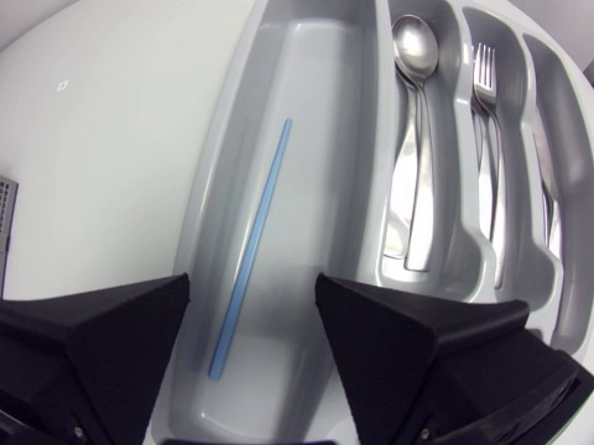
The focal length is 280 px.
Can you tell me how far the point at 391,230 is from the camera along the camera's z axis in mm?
165

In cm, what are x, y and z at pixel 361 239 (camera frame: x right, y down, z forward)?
(2.9, 0.8, 12.3)

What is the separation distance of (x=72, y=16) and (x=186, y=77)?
37.4 cm

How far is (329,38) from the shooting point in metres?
0.20

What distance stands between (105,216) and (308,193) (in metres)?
0.15

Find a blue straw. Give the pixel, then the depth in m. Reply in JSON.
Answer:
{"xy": [251, 241], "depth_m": 0.170}

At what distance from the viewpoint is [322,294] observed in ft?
0.36

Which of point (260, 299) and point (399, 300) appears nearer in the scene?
point (399, 300)

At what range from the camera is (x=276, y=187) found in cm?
17.7

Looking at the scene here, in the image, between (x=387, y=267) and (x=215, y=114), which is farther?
(x=387, y=267)

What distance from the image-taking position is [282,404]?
0.485 feet

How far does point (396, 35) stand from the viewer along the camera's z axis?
17.6 centimetres

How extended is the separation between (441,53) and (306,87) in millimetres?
118

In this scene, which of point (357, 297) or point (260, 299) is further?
point (260, 299)

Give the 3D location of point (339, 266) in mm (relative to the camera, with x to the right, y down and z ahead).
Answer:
(25, 25, 162)

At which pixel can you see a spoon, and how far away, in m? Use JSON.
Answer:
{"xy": [415, 45], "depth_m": 0.176}

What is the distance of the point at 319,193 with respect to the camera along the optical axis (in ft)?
0.57

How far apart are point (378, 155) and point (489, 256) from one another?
7.7 centimetres

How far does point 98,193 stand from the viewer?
185mm

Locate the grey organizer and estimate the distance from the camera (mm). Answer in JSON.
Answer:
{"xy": [312, 161], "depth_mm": 180}

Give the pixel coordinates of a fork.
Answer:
(486, 68)
